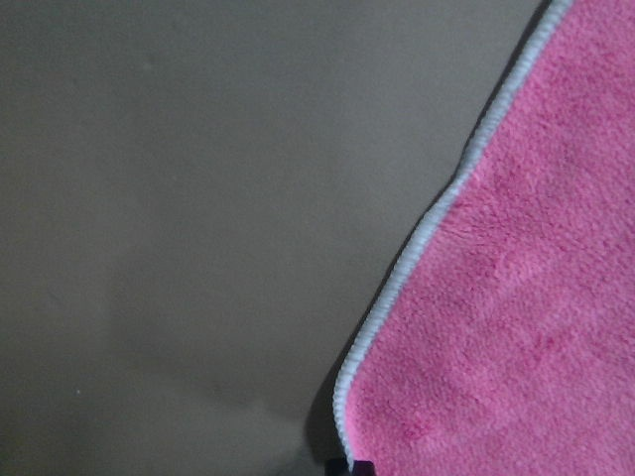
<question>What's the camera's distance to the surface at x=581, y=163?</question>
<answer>Its depth is about 0.164 meters.</answer>
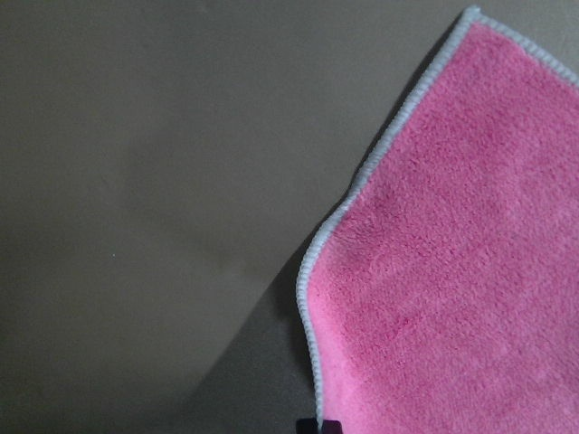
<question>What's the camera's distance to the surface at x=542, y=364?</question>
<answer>Its depth is about 0.210 meters.</answer>
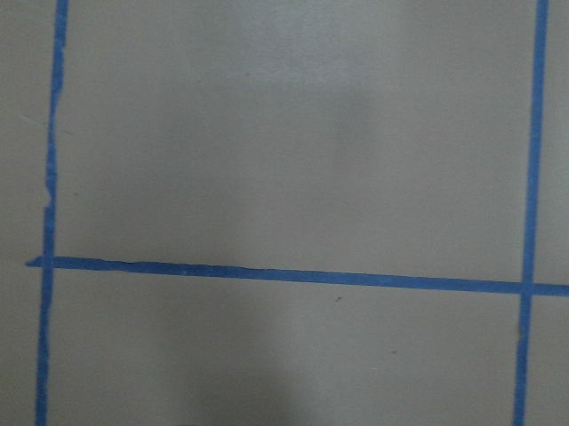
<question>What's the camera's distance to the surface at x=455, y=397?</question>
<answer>Its depth is about 0.352 meters.</answer>
